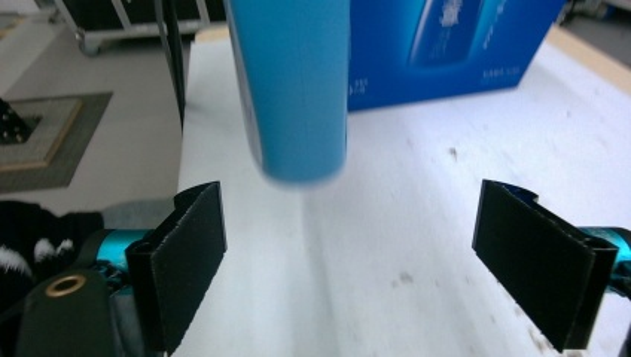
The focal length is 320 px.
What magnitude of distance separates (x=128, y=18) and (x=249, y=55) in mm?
2246

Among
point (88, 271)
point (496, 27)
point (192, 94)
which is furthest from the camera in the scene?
point (192, 94)

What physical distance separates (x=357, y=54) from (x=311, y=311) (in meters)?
0.23

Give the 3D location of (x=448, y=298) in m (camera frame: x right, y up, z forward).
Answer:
(0.091, -0.081, 0.218)

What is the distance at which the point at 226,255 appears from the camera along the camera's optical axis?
0.799ft

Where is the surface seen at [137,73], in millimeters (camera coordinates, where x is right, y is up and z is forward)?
(-935, 560, 1701)

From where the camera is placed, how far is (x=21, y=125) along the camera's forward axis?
1.35 metres

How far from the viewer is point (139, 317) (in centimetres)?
6.4

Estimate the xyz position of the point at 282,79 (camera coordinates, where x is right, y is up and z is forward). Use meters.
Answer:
(-0.011, 0.034, 0.110)

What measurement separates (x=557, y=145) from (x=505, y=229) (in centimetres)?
30.0

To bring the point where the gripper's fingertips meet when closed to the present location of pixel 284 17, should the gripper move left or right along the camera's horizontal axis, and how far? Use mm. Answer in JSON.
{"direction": "left", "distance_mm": 18}

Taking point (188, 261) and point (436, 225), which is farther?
point (436, 225)

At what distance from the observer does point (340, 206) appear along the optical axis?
271 millimetres

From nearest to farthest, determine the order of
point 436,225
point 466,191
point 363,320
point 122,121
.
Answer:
point 363,320 < point 436,225 < point 466,191 < point 122,121

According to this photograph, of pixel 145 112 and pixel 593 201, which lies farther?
pixel 145 112

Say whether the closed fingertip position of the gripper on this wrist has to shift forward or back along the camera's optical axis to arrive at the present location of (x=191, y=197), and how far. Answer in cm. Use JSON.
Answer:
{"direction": "back", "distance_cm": 2.4}

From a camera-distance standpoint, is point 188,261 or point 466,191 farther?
point 466,191

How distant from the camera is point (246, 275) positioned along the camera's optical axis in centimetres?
23.2

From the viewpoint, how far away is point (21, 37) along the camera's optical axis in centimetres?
201.8

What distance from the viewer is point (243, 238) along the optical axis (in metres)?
0.25

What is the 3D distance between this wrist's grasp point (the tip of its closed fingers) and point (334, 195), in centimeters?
16.7

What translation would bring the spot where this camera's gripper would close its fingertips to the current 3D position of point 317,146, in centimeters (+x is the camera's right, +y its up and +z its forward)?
(-0.8, 2.1, 1.9)

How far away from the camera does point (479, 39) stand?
315 mm

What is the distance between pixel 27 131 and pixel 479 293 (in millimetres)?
1788

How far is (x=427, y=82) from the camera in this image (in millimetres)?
343

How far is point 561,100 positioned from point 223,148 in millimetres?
382

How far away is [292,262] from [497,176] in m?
0.20
